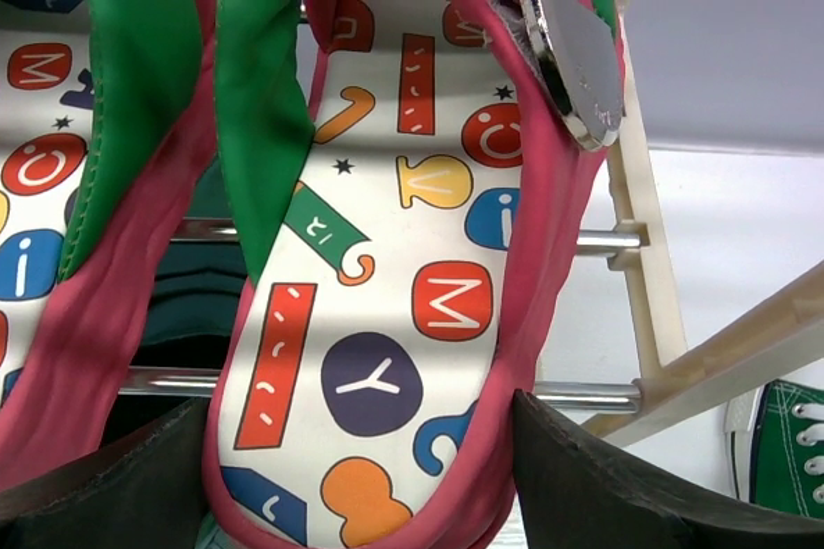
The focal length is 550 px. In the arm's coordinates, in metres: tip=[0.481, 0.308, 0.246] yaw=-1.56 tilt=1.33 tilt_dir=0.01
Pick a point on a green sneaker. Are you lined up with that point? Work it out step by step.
Green sneaker: at (773, 423)
Where the gripper would land if lowered vertically: (362, 408)
Error right in the picture ≈ 0.238 m
Error up in the picture ≈ 0.047 m, after correcting for the viewing angle (in raw pixels, the point is below the landing spot)
Picture right, in the arm's axes = (cos(yaw), sin(yaw)) = (cos(-1.56), sin(-1.56)) = (0.011, -1.000)
Picture up, in the arm's axes = (-sin(yaw), cos(yaw)) = (1.000, 0.011)
Move = error right × picture right + error up × picture up = 0.238 × (0.011, -1.000) + 0.047 × (1.000, 0.011) = (0.050, -0.237) m
Target = tip + move = (0.481, 0.308) + (0.050, -0.237) = (0.531, 0.071) m
Distance to move = √(0.050² + (-0.237)²) = 0.242 m
Lined up (within 0.02 m)? 0.242 ≥ 0.02, so no
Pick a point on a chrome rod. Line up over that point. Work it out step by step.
Chrome rod: at (146, 381)
Where the gripper would land if lowered vertically: (362, 408)
Error right in the picture ≈ -0.068 m
Error up in the picture ≈ 0.015 m
Picture right, in the arm's axes = (cos(yaw), sin(yaw)) = (cos(-1.56), sin(-1.56)) = (0.011, -1.000)
Picture up, in the arm's axes = (-sin(yaw), cos(yaw)) = (1.000, 0.011)
Move = error right × picture right + error up × picture up = -0.068 × (0.011, -1.000) + 0.015 × (1.000, 0.011) = (0.014, 0.068) m
Target = tip + move = (0.481, 0.308) + (0.014, 0.068) = (0.495, 0.376) m
Distance to move = √(0.014² + 0.068²) = 0.069 m
Already lined up (within 0.02 m)? 0.069 ≥ 0.02, so no
